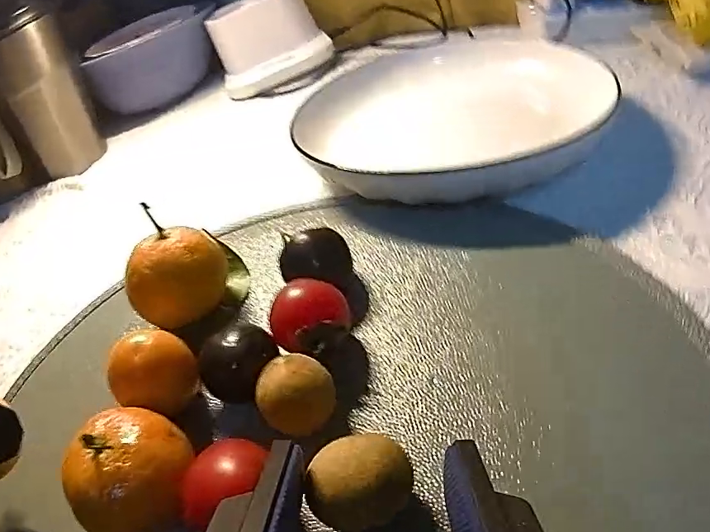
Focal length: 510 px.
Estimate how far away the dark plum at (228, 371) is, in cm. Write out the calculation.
Actual size ~ 2.8 cm
Opposite edges: (214, 397), (254, 325)
Size in pixels = sqrt((254 - 214)**2 + (397 - 325)**2) = 82 px
Distance from the camera = focal length * actual size / size in pixels = 510 * 2.8 / 82 = 17.4 cm
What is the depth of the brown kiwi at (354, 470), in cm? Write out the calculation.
Actual size ~ 2.4 cm
Opposite edges: (342, 437), (376, 527)
Size in pixels = sqrt((376 - 342)**2 + (527 - 437)**2) = 96 px
Distance from the camera = focal length * actual size / size in pixels = 510 * 2.4 / 96 = 12.8 cm
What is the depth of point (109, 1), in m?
0.453
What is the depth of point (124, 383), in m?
0.153
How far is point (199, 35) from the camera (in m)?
0.405
